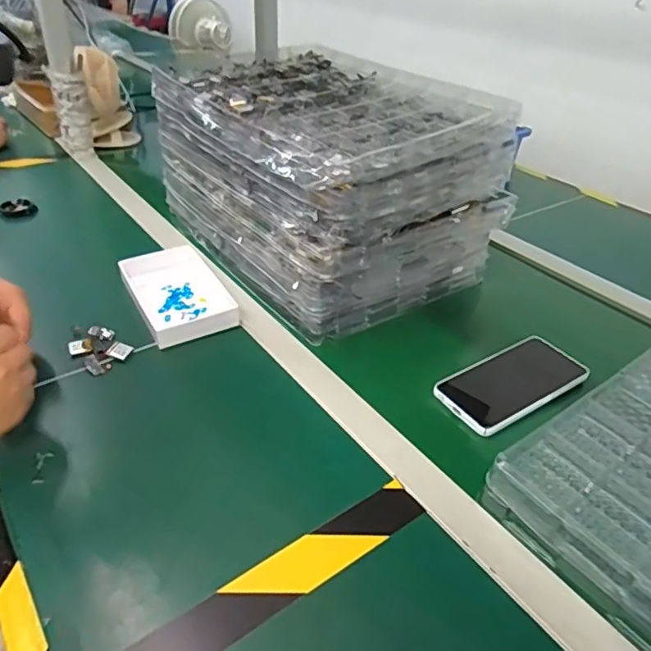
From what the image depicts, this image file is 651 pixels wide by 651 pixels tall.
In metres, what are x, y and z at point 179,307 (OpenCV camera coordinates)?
(-0.180, -0.023, 0.674)

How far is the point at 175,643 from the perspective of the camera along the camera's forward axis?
1.201 ft

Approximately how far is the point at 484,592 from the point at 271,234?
443mm

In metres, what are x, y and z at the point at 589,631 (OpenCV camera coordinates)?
(0.182, 0.211, 0.377)

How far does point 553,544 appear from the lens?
16.44 inches

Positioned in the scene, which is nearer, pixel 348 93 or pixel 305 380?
pixel 305 380

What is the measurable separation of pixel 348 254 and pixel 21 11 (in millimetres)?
1291

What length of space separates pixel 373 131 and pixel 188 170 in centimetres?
31.5

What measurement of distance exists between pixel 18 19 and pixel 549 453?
5.123ft

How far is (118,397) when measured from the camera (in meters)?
0.549

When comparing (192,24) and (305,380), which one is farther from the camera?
(192,24)

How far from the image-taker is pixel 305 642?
36.6 cm

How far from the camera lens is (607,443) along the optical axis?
50.7 centimetres

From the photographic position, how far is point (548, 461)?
48.0cm

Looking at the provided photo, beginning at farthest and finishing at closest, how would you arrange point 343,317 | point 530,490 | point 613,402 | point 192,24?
1. point 192,24
2. point 343,317
3. point 613,402
4. point 530,490

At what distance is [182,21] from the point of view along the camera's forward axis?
2394 millimetres

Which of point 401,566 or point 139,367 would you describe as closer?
point 401,566

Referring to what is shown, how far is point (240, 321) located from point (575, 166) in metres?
2.196

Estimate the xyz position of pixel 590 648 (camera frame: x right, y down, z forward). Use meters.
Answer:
(0.177, 0.216, 0.366)

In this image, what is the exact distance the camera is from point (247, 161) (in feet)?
2.233

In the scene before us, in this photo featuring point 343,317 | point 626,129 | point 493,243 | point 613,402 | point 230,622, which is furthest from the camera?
point 626,129

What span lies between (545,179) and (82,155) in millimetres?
938

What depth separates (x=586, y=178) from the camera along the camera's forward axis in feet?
7.793
